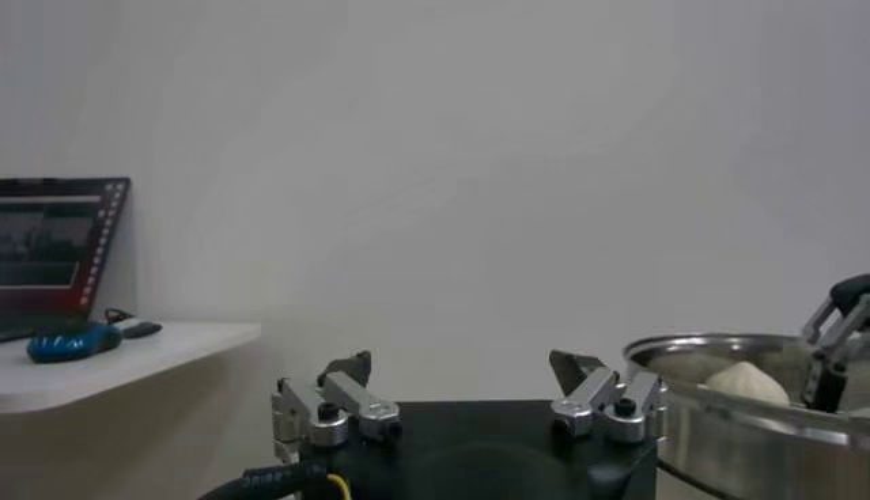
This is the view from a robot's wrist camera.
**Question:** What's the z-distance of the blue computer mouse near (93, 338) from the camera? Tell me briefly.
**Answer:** Close to 0.459 m.

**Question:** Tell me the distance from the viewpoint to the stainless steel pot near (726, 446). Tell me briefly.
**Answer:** Depth: 0.297 m.

